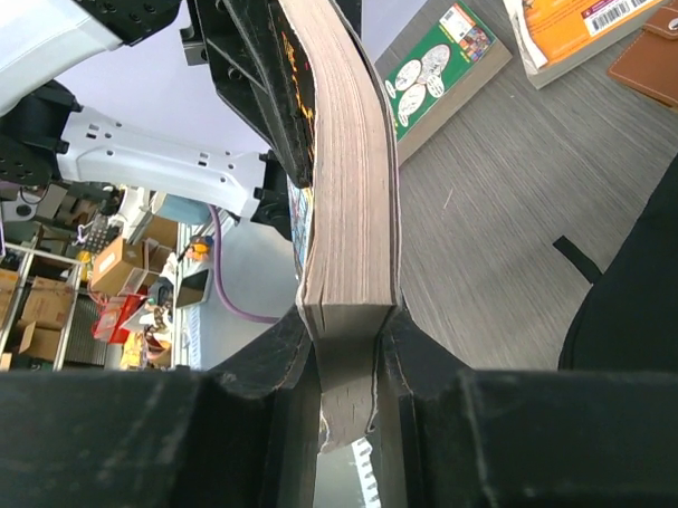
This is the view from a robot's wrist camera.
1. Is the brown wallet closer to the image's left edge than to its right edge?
No
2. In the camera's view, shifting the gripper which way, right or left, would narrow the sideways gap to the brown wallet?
Right
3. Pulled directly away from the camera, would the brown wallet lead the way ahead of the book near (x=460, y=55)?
No
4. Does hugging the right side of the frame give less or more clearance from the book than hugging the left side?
Less
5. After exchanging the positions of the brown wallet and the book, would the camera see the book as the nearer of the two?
Yes
